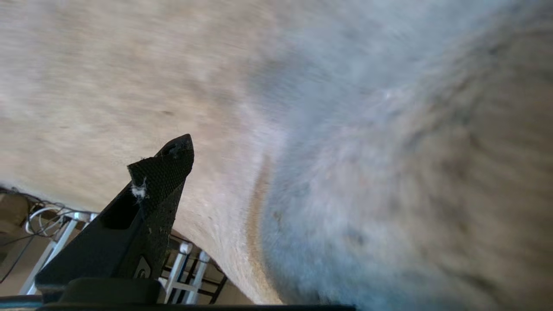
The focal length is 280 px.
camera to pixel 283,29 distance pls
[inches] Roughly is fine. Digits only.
4
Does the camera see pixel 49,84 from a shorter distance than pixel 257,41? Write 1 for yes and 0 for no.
0
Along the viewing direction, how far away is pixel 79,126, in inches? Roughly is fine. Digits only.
10
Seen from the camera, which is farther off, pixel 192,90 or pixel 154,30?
pixel 192,90
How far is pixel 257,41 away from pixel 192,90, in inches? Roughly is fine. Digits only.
2
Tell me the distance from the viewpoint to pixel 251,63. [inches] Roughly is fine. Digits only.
5
